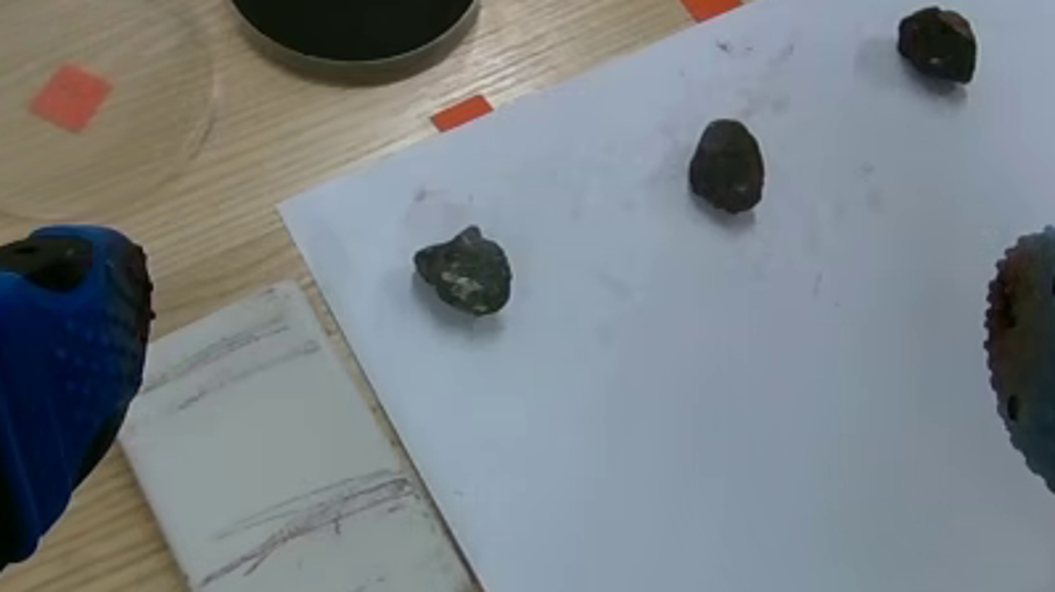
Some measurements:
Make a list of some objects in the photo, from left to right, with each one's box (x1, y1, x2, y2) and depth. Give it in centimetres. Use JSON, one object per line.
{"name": "dark rock", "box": [415, 227, 513, 317], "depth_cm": 29.8}
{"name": "dark rock", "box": [687, 119, 764, 214], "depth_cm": 32.0}
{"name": "dark rock", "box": [899, 8, 976, 85], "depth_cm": 34.8}

